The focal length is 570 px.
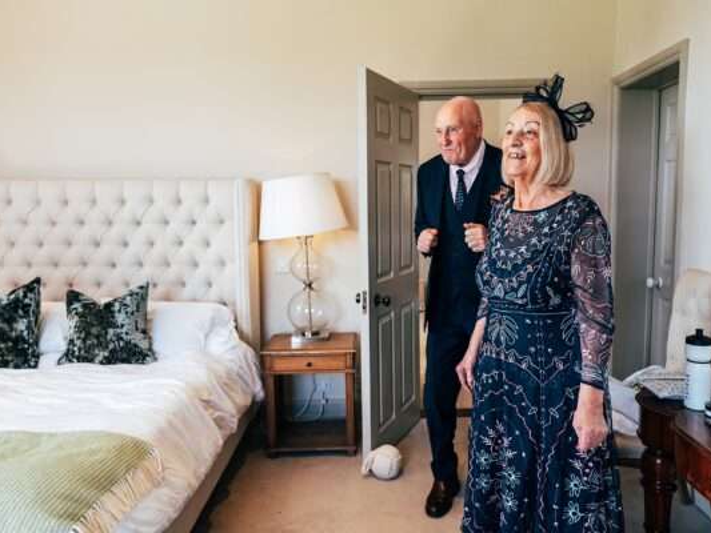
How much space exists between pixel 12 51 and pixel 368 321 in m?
2.66

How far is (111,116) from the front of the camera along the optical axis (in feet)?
11.3

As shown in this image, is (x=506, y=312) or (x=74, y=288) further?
(x=74, y=288)

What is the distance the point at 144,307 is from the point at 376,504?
151cm

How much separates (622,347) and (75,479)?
2974 mm

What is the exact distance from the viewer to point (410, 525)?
96.8 inches

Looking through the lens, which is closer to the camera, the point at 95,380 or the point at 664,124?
the point at 95,380

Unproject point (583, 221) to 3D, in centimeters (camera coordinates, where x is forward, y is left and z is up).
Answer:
(151, -61, 12)

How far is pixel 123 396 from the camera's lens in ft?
7.66

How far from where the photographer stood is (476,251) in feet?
7.40

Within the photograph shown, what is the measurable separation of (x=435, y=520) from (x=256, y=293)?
1.61 metres

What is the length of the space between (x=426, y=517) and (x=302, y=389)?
4.18 ft

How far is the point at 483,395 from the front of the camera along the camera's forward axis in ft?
5.65

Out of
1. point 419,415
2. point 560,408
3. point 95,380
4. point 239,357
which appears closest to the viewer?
point 560,408

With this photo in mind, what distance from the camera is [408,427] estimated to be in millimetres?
3447

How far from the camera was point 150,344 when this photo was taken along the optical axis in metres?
2.93

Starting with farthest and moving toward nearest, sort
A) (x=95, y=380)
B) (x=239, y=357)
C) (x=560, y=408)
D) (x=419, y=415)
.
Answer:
(x=419, y=415) → (x=239, y=357) → (x=95, y=380) → (x=560, y=408)

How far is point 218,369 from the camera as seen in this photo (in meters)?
2.85

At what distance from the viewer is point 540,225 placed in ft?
5.18

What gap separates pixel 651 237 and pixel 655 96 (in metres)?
0.81

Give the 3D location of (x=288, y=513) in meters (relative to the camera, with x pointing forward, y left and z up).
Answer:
(2.60, 0.30, -1.11)

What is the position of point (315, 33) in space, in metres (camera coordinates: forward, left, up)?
(3.34, 0.23, 1.35)

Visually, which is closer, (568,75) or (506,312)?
(506,312)
